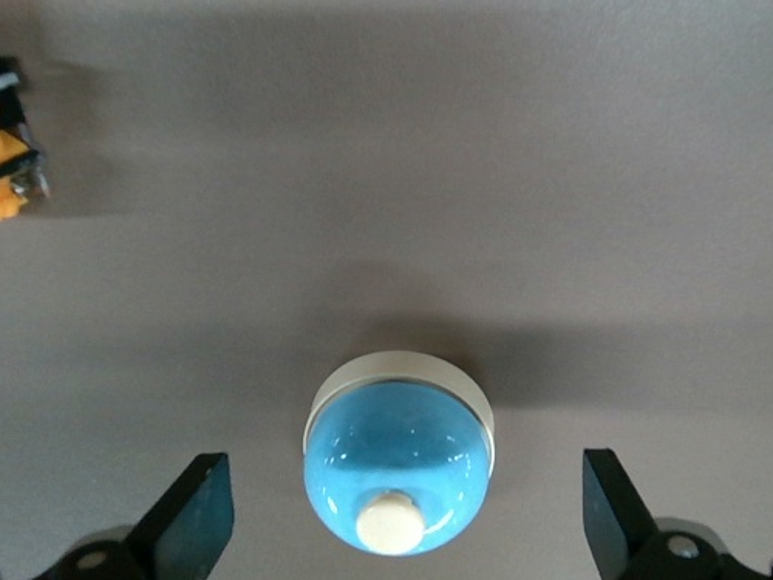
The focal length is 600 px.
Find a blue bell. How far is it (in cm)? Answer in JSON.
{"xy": [399, 466], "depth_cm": 17.0}
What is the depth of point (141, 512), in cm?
22.5
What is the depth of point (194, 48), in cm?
16.2
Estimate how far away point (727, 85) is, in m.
0.161
